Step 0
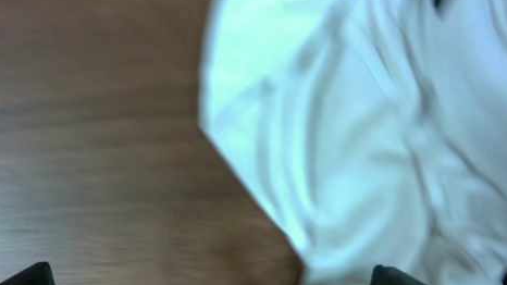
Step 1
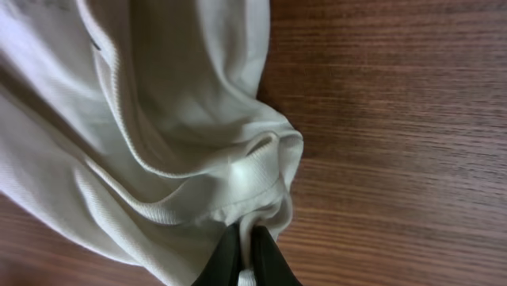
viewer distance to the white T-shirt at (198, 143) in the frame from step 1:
13.8 cm
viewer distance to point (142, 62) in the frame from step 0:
17.3 cm
